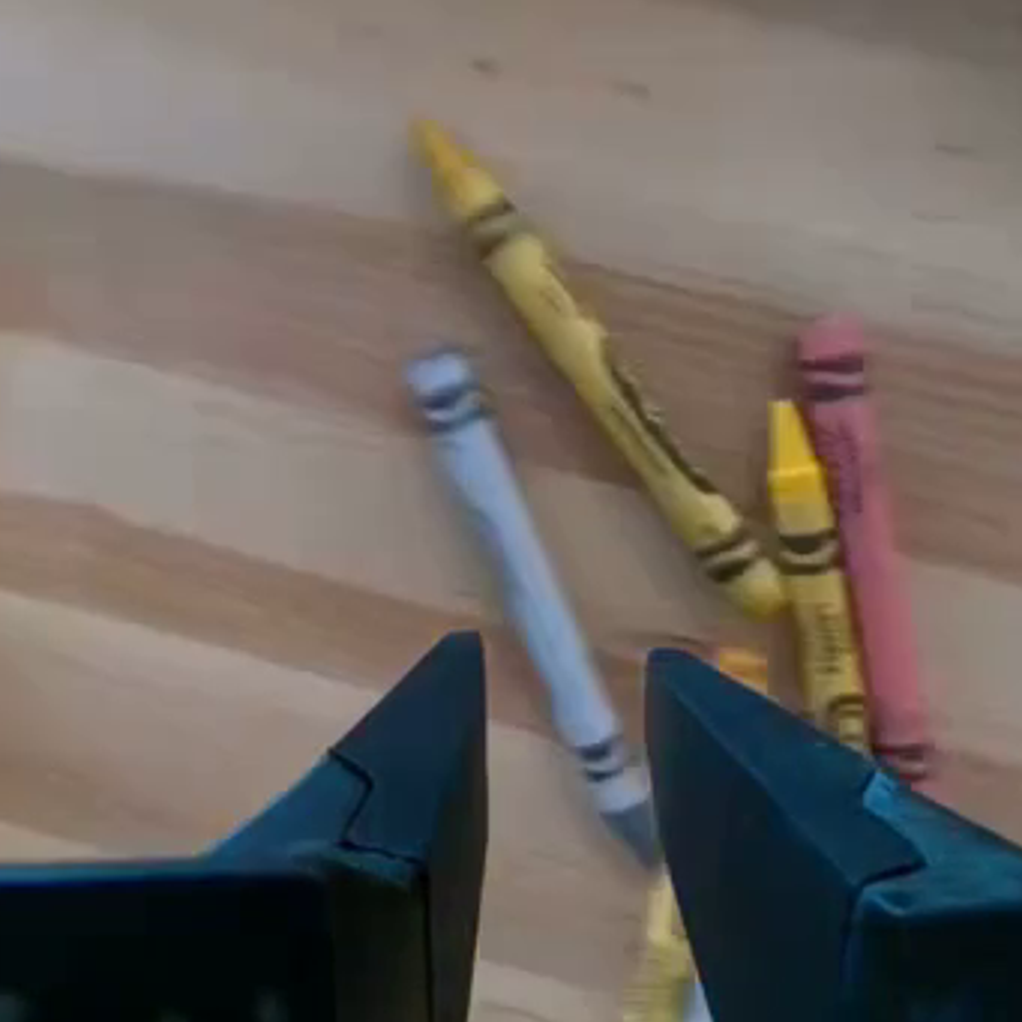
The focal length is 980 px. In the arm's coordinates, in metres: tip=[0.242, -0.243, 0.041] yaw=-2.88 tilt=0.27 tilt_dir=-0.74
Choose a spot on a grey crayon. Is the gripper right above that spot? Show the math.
Grey crayon: pixel (511, 591)
Going straight down, the gripper lands at: (607, 588)
Offset right in the picture ≈ -0.016 m
Offset up in the picture ≈ -0.001 m
Picture right, in the arm's axes = (cos(yaw), sin(yaw)) = (cos(-2.88), sin(-2.88)) = (-0.966, -0.259)
Picture up, in the arm's axes = (-sin(yaw), cos(yaw)) = (0.259, -0.966)
Move = offset right · picture right + offset up · picture up = -0.016 · (-0.966, -0.259) + (-0.001) · (0.259, -0.966) = (0.015, 0.005) m
Target = tip + move = (0.242, -0.243) + (0.015, 0.005) = (0.257, -0.238) m
Distance to move = √(0.015² + 0.005²) = 0.016 m
Lined up (within 0.02 m)? 0.016 < 0.02, so yes
